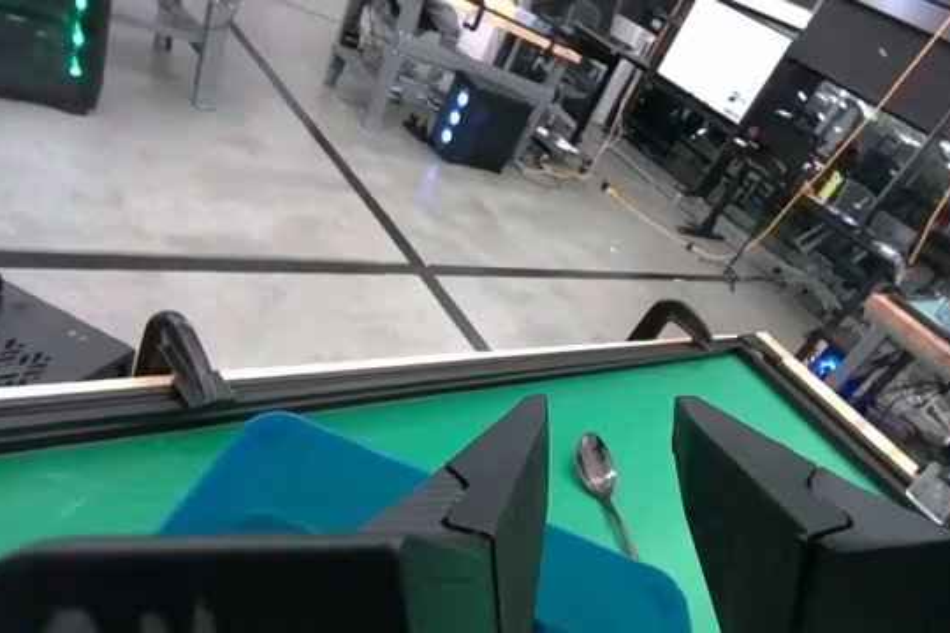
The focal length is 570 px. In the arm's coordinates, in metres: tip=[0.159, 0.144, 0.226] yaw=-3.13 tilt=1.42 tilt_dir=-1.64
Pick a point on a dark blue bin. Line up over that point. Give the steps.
Dark blue bin: at (298, 482)
Spot straight below the gripper: below the picture
Error right in the picture ≈ -0.060 m
Error up in the picture ≈ 0.132 m
Picture right, in the arm's axes = (cos(yaw), sin(yaw)) = (cos(-3.13), sin(-3.13)) = (-1.000, -0.012)
Picture up, in the arm's axes = (-sin(yaw), cos(yaw)) = (0.012, -1.000)
Move = error right * picture right + error up * picture up = -0.060 * (-1.000, -0.012) + 0.132 * (0.012, -1.000) = (0.062, -0.131) m
Goal = tip + move = (0.159, 0.144) + (0.062, -0.131) = (0.221, 0.013) m
Distance to move = sqrt(0.062^2 + (-0.131)^2) = 0.145 m
Lined up before the move (within 0.02 m)? 0.145 >= 0.02, so no
